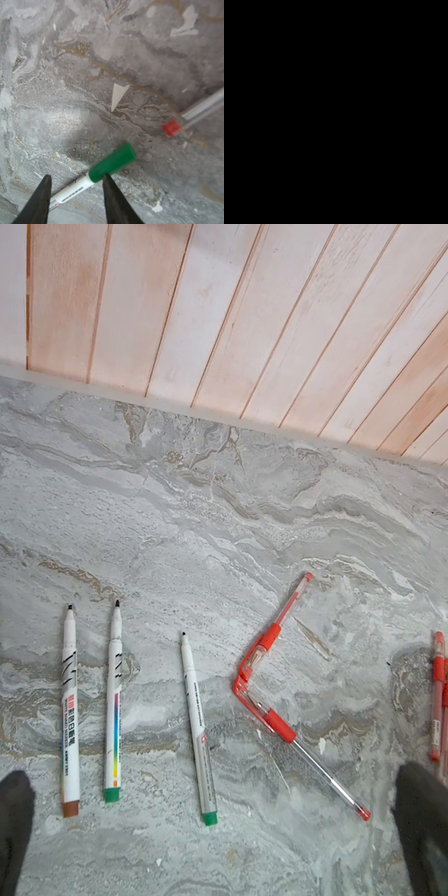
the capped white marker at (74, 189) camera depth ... 11.1 cm
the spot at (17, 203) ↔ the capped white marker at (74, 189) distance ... 9.7 cm
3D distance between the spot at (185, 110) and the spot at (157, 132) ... 2.0 cm
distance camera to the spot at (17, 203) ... 13.4 cm
